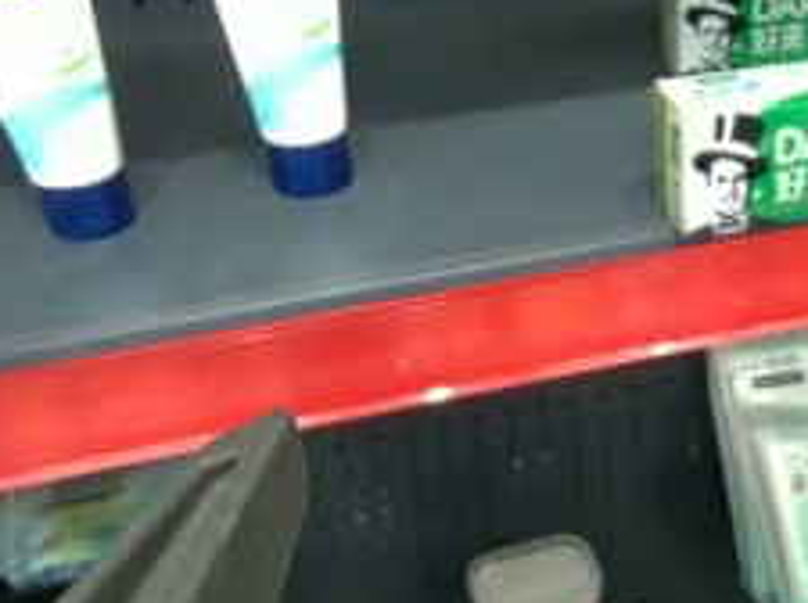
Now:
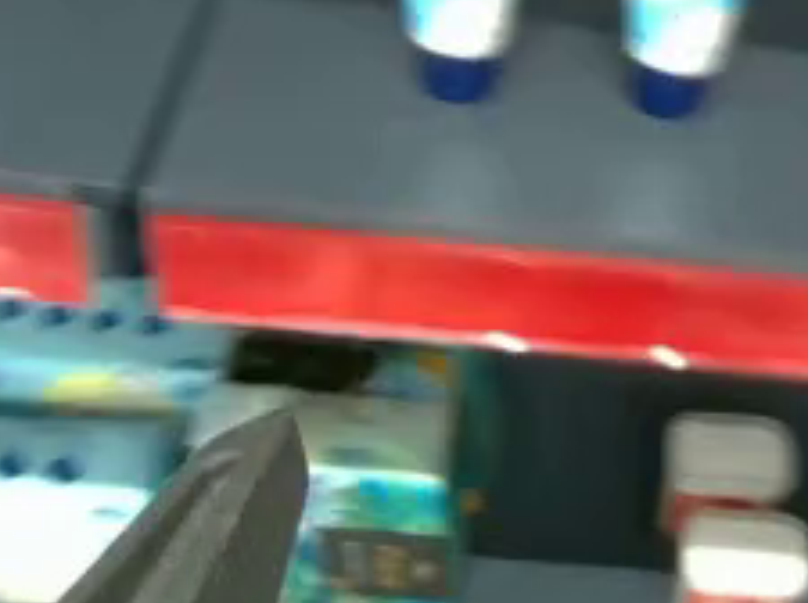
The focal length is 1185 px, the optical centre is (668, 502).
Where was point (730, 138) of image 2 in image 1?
[390, 193]
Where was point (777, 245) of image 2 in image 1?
[463, 260]
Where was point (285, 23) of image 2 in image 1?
out of view
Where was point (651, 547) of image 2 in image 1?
out of view
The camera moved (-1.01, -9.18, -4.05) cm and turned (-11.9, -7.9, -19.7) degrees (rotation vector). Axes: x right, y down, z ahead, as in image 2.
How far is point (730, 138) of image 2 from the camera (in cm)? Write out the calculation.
Same point in image 1: (390, 193)
Lens distortion: small
With the camera's turn undone = (390, 193) rotated by (11.9, 7.9, 19.7) degrees = (711, -132)
Shift in y = -132 - 138 = -270 px
Pixels from centre = -132 - 502 = -634 px
Depth = (focal length * move down - pixels from centre * move ahead) / shift = (1185 * (-9.18) - (-634) * (-4.05)) / (-270) = (-10878.3 - 2567.7) / (-270) = -13446 / (-270) = 49.8 cm
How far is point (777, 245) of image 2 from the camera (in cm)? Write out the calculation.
Same point in image 1: (463, 260)
Lens distortion: small
With the camera's turn undone = (463, 260) rotated by (11.9, 7.9, 19.7) degrees = (760, -35)
Shift in y = -35 - 245 = -280 px
Pixels from centre = -35 - 502 = -537 px
Depth = (focal length * move down - pixels from centre * move ahead) / shift = (1185 * (-9.18) - (-537) * (-4.05)) / (-280) = (-10878.3 - 2174.85) / (-280) = -13053.15 / (-280) = 46.6 cm
